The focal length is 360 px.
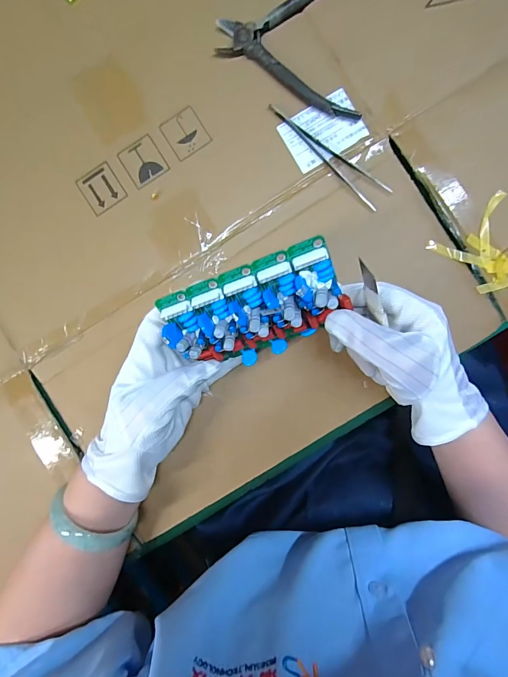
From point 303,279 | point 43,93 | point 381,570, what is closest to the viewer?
point 303,279

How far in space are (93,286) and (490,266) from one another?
362 millimetres

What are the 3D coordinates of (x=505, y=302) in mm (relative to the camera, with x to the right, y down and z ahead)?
(233, -33, 332)

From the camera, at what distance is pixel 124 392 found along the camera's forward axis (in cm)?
26.2

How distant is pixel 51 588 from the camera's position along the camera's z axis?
27.7 cm

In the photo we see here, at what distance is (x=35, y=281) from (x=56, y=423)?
0.135m

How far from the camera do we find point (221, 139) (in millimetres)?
330

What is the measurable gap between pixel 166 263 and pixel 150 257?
1.6 cm

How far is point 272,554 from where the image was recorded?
0.299 m

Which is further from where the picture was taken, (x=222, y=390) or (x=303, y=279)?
(x=222, y=390)

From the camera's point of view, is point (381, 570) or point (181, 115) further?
point (181, 115)

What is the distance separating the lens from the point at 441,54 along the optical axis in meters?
0.316

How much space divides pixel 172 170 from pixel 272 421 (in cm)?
25.1

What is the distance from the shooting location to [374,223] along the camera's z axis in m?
0.329

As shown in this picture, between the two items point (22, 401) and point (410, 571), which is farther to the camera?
point (22, 401)

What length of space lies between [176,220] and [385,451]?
351 millimetres

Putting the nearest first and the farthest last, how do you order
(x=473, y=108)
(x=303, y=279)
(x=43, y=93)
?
1. (x=303, y=279)
2. (x=473, y=108)
3. (x=43, y=93)

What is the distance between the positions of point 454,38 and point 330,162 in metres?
0.151

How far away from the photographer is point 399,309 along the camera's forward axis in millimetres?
258

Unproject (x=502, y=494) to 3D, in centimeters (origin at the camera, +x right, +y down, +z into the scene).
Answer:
(19.8, 12.4, 28.5)

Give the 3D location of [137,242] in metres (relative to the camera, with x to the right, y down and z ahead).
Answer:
(-0.108, -0.090, 0.335)

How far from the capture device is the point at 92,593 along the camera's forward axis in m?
0.293

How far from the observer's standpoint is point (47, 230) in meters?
0.333
